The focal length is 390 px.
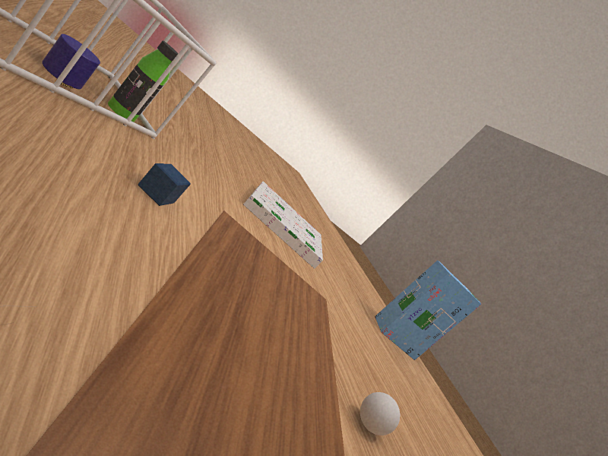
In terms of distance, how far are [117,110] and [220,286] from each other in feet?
1.118

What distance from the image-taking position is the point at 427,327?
757 millimetres

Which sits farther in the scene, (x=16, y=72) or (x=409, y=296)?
(x=409, y=296)

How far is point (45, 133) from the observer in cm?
39.7

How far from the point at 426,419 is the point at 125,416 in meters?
0.493

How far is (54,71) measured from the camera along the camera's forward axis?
1.690 ft

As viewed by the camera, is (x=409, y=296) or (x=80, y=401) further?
(x=409, y=296)

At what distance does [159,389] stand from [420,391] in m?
0.529

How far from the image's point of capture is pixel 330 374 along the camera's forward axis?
461 mm

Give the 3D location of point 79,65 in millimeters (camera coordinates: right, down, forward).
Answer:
(-296, -214, 520)

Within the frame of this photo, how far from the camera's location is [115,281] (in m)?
0.309

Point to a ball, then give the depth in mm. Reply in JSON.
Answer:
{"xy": [380, 413], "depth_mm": 411}

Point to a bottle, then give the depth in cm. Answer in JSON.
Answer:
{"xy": [142, 81], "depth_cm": 57.2}

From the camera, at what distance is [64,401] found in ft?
0.686

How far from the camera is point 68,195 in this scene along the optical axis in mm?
346

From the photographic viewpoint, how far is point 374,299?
91.9 centimetres

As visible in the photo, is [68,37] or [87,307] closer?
[87,307]

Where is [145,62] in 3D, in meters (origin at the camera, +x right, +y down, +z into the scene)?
(-0.227, -0.237, 0.566)

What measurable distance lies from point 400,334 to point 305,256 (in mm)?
238

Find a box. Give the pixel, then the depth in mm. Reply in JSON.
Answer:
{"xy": [286, 223], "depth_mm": 737}
